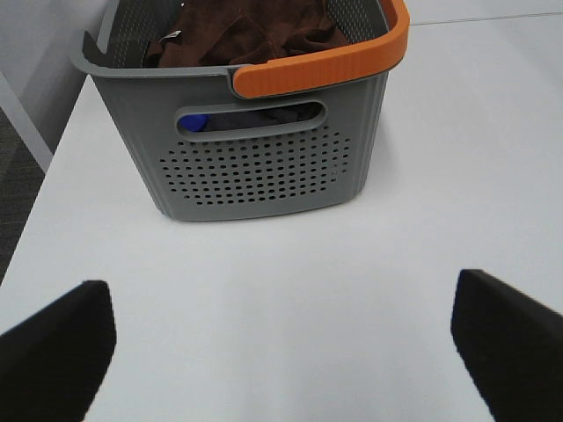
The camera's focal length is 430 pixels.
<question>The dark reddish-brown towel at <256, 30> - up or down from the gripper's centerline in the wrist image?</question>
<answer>Up.</answer>
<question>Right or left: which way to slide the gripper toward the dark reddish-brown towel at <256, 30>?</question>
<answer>Left.</answer>
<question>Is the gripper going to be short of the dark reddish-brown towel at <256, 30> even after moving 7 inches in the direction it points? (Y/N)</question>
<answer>Y.</answer>
